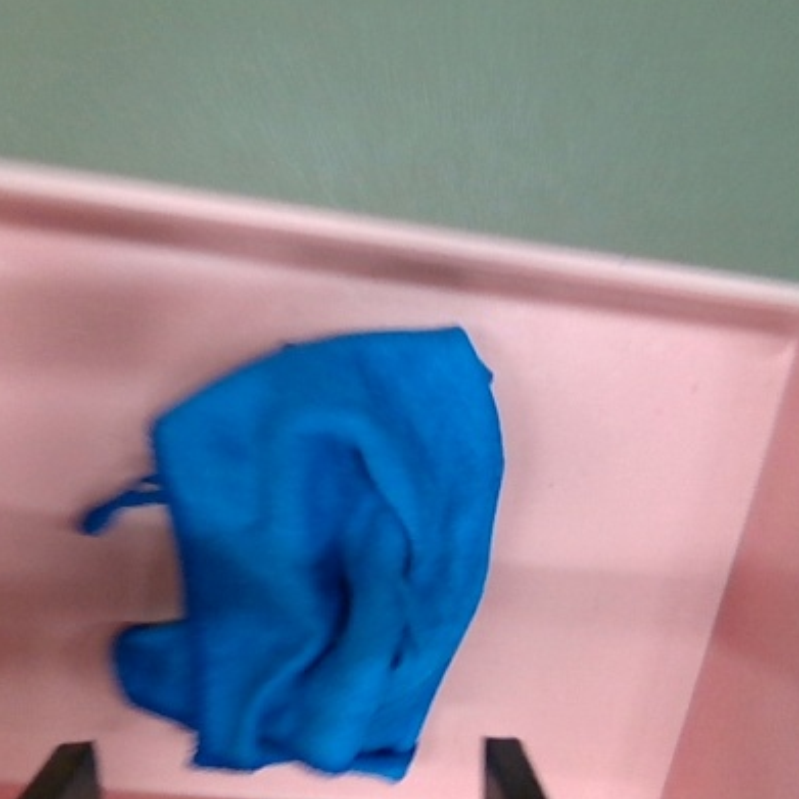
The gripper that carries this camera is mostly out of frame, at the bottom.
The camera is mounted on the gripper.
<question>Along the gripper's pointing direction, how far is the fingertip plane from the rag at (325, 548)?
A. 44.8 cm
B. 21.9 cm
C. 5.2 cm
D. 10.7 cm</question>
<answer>D</answer>
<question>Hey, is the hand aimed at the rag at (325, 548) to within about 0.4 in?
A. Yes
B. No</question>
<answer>B</answer>
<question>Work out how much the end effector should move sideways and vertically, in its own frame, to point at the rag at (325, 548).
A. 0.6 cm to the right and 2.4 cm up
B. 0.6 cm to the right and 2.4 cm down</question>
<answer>A</answer>
